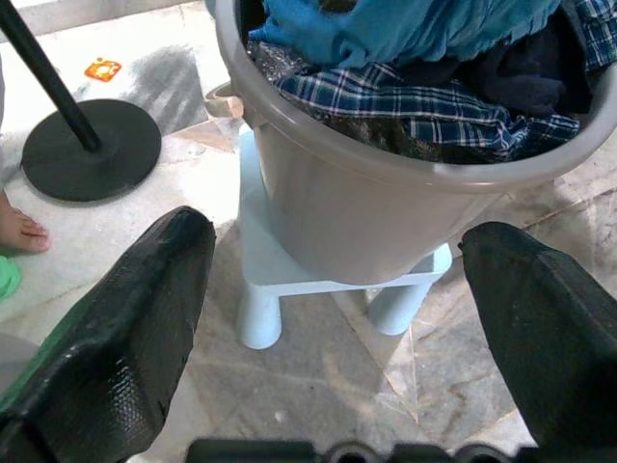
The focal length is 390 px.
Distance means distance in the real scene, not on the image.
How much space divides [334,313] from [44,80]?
0.712 meters

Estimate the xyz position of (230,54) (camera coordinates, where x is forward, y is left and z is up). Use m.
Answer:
(0.257, 0.050, 0.115)

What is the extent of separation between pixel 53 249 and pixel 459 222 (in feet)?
2.545

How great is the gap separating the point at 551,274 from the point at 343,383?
0.693m

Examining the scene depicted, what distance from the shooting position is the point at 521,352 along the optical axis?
0.079 meters

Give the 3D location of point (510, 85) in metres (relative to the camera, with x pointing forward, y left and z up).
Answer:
(0.250, -0.131, 0.093)

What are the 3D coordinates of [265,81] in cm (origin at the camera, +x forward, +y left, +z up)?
(24.5, 2.6, 9.3)

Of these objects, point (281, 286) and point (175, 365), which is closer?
point (175, 365)

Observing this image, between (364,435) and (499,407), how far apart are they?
10.08 inches

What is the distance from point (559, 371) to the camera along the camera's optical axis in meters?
0.068

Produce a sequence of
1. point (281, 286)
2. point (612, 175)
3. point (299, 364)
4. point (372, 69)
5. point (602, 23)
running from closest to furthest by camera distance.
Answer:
point (372, 69), point (602, 23), point (281, 286), point (299, 364), point (612, 175)

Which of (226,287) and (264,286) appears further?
(226,287)

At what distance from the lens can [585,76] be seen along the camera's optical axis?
27.0 cm

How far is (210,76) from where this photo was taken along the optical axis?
1.029 metres

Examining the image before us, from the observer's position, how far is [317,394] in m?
0.696

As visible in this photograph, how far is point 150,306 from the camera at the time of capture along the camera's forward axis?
6.5 cm

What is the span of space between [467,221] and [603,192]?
90.0cm

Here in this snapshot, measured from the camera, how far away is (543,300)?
7.2 centimetres

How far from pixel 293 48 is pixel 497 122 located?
0.140 metres

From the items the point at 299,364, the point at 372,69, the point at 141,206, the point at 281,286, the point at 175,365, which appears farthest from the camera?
the point at 141,206

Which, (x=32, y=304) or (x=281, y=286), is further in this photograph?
(x=32, y=304)

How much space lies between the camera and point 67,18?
1064 millimetres

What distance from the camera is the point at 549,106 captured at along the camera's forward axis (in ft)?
0.862
